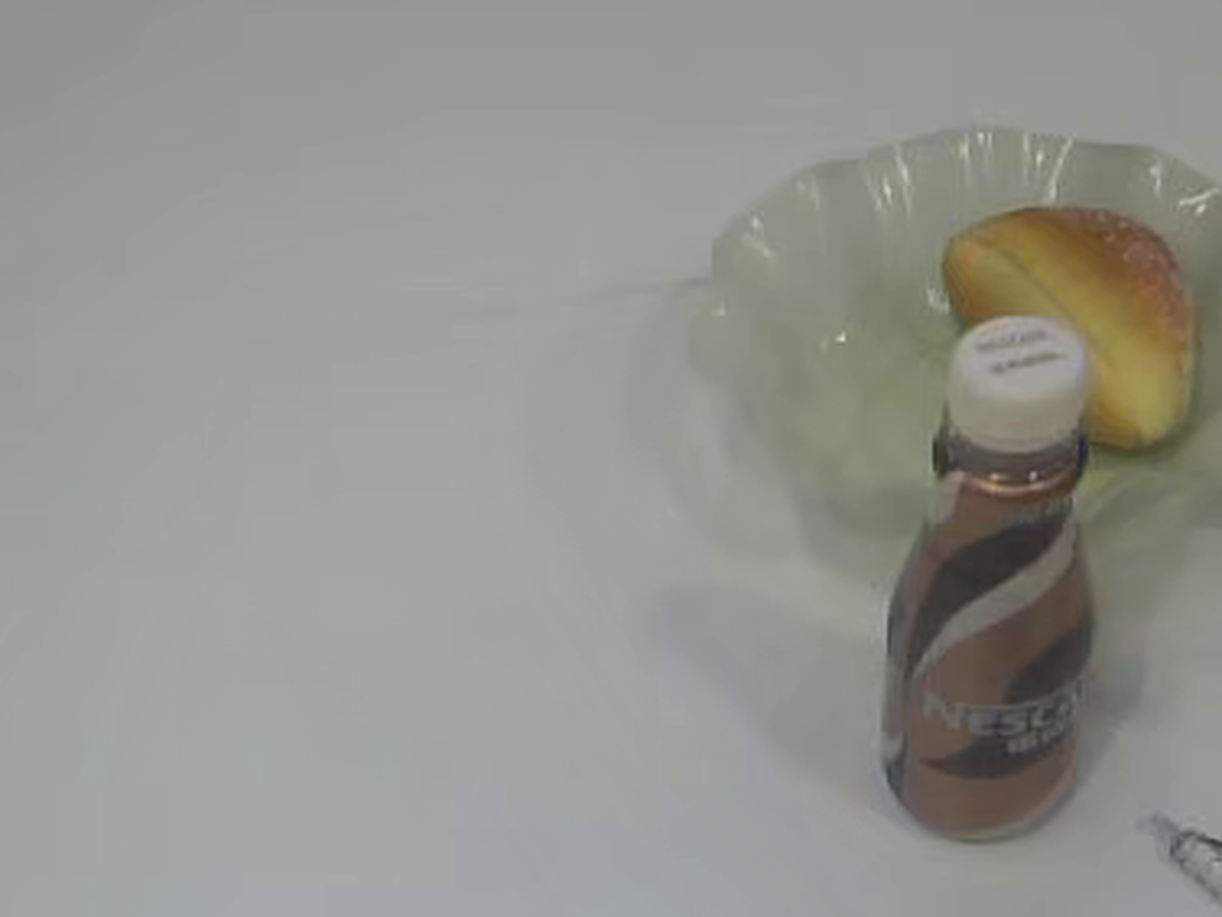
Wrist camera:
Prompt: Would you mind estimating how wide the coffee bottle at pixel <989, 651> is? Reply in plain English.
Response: I'd estimate 4.8 cm.

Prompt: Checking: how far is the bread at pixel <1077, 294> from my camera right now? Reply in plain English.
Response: It's roughly 55.1 cm from the lens.

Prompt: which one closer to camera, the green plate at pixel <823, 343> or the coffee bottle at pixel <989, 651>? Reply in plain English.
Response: Closer: the coffee bottle

